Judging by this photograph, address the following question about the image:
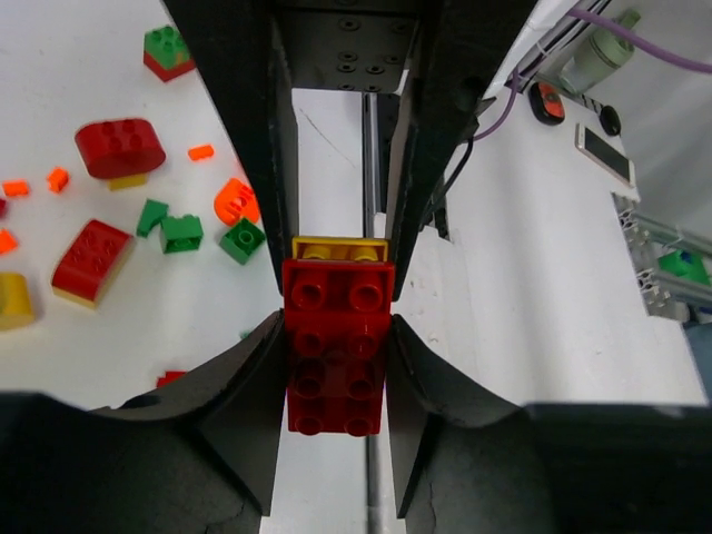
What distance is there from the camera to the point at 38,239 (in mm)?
348

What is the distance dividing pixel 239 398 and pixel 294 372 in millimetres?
54

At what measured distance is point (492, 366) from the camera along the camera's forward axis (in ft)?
1.705

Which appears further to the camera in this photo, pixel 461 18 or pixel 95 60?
pixel 95 60

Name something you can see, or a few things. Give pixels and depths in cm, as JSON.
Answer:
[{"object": "red brick", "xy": [337, 345], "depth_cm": 13.2}]

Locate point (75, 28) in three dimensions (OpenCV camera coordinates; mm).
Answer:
(-284, -245, 438)

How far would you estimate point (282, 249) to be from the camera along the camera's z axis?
0.457 feet

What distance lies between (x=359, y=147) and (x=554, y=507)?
1.804 feet

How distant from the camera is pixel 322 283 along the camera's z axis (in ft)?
0.402

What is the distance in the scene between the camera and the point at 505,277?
1.937 ft

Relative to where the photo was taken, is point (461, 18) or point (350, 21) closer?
point (461, 18)

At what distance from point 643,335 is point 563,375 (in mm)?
216

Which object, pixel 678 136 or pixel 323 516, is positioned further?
pixel 678 136

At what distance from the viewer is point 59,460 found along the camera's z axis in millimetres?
39

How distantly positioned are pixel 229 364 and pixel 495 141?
2.274 ft

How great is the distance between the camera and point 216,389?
0.082 meters

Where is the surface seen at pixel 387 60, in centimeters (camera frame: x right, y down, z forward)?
(1.1, -6.8, 14.1)

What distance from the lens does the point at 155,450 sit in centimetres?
5.0
